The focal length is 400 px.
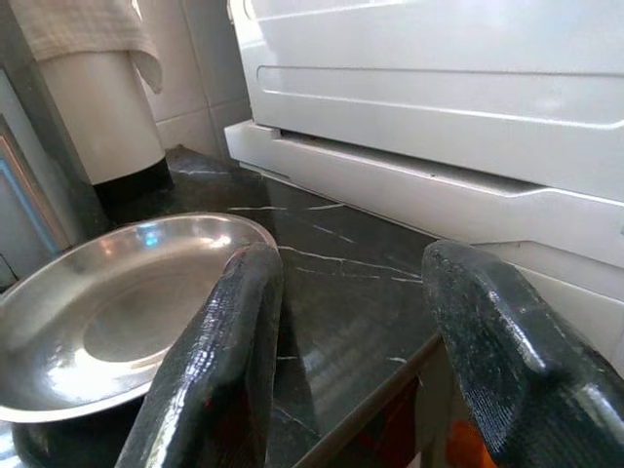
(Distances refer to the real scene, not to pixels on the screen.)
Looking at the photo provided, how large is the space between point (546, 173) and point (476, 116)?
69 millimetres

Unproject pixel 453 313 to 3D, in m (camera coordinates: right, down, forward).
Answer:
(0.030, 0.017, 0.084)

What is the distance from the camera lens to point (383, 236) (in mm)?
355

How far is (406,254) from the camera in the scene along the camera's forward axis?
1.073 feet

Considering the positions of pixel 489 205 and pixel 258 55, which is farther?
pixel 258 55

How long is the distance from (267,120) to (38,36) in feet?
0.853

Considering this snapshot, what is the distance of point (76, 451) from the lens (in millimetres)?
207

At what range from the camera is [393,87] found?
1.174ft

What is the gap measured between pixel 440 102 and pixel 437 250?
27.4 centimetres

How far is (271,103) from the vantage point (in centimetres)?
50.6

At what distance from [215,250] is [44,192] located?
0.504ft

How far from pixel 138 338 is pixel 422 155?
284 mm

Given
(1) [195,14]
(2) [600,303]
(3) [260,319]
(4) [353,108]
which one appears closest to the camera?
(3) [260,319]

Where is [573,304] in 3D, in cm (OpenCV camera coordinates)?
(20.5, 5.7, 30.6)

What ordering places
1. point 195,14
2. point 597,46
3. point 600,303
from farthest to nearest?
1. point 195,14
2. point 600,303
3. point 597,46

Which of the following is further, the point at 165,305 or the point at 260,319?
the point at 165,305

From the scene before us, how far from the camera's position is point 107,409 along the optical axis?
185mm

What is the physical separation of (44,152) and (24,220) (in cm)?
6.2

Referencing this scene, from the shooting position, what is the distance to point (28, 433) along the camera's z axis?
218 millimetres

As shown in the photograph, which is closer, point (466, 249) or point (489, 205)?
point (466, 249)

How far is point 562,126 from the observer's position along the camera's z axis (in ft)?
0.875

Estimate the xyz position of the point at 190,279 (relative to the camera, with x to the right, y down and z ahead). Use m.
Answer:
(-0.099, 0.038, 0.316)

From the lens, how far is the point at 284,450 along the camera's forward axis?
0.656 ft
